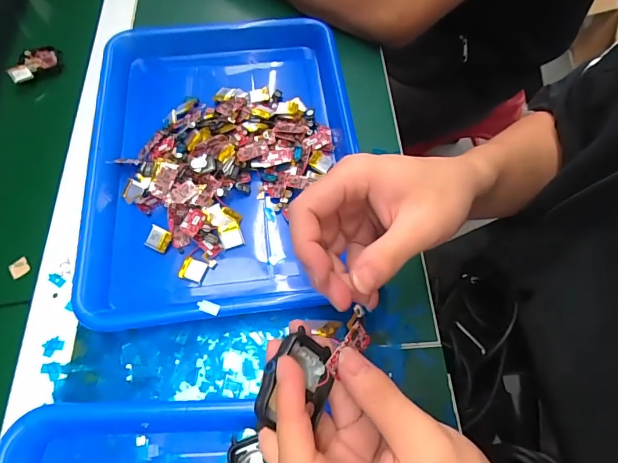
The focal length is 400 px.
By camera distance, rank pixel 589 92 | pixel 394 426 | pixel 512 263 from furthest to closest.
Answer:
pixel 512 263 → pixel 589 92 → pixel 394 426

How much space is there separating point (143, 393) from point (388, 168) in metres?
0.247

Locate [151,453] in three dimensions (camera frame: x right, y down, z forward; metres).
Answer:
(-0.114, 0.161, 0.288)

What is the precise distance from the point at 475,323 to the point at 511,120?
576 millimetres

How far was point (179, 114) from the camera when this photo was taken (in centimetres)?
40.9

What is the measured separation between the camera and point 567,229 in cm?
31.5

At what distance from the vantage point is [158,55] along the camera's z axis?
17.79 inches

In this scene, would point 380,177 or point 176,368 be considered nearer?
point 380,177

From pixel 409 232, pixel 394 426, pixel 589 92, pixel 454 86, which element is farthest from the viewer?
pixel 454 86

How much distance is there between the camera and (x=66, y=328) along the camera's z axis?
0.328 m

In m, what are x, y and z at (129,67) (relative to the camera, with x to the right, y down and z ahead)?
(-0.200, -0.184, 0.445)

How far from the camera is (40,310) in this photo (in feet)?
1.095

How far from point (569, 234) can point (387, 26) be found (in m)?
0.300

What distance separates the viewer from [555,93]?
1.162ft

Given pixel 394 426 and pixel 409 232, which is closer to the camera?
pixel 394 426

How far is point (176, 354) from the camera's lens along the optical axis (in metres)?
0.319

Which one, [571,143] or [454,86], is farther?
[454,86]

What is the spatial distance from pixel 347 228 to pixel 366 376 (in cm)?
9.6

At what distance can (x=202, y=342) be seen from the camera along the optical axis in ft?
1.062

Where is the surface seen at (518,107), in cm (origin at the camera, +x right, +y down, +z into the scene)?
(43.6, -25.9, 82.0)

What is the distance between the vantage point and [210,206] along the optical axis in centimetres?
36.1

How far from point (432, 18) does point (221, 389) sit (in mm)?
446

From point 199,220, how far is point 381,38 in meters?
0.312
